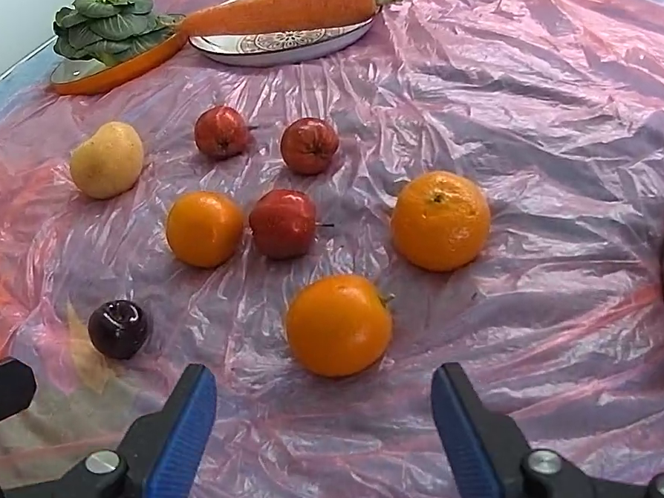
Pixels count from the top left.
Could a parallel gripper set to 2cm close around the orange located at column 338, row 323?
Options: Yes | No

No

